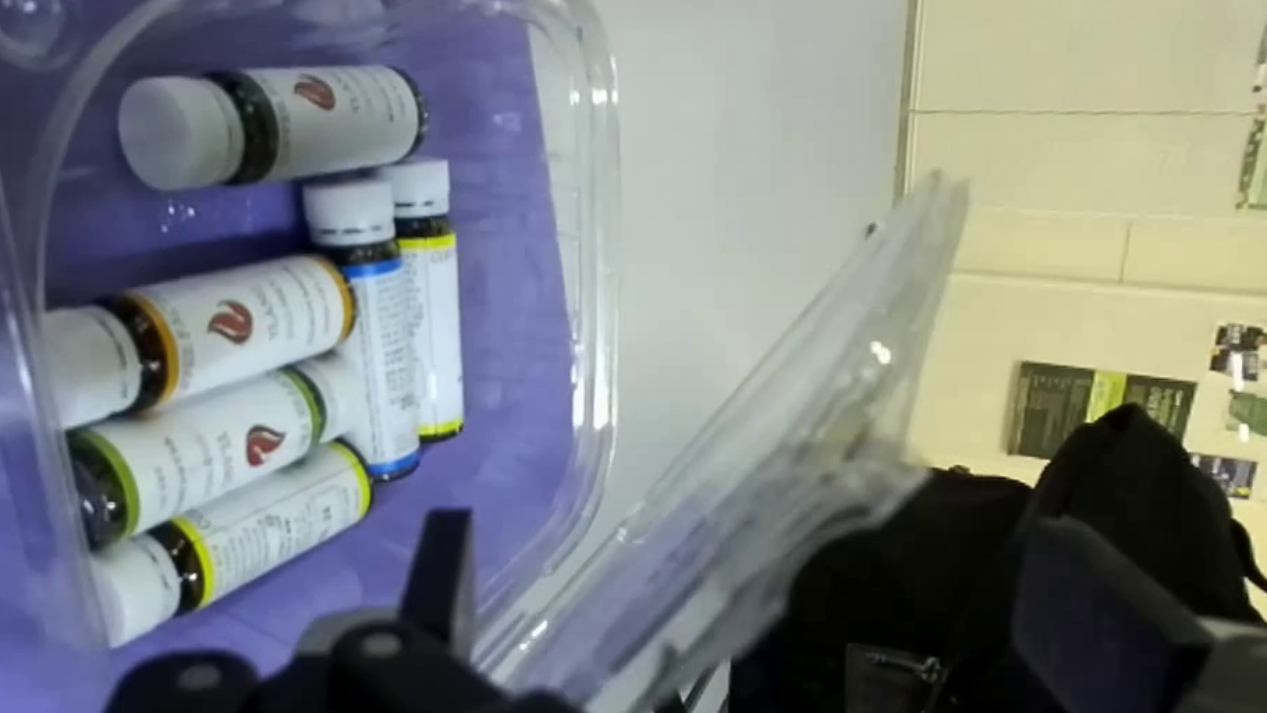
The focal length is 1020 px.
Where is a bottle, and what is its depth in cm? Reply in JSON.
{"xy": [240, 127], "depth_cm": 20.8}
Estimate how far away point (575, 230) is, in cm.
40.4
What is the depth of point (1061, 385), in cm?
434.2
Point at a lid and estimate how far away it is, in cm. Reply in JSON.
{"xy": [177, 113], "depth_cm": 19.8}
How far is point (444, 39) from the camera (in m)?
0.306
